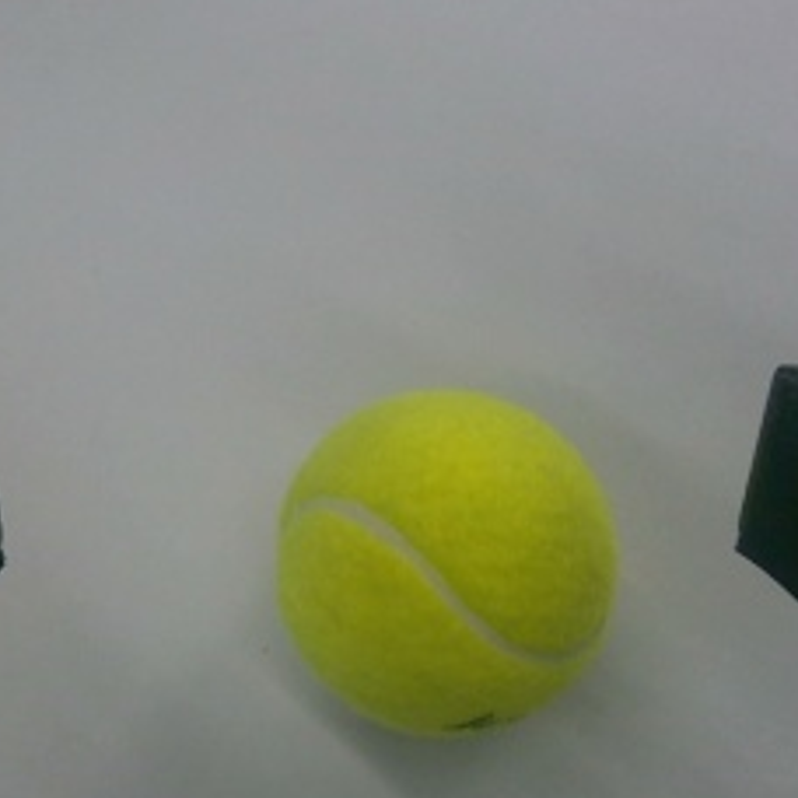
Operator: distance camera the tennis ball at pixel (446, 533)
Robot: 12.3 cm
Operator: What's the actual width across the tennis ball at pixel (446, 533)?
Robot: 5.9 cm
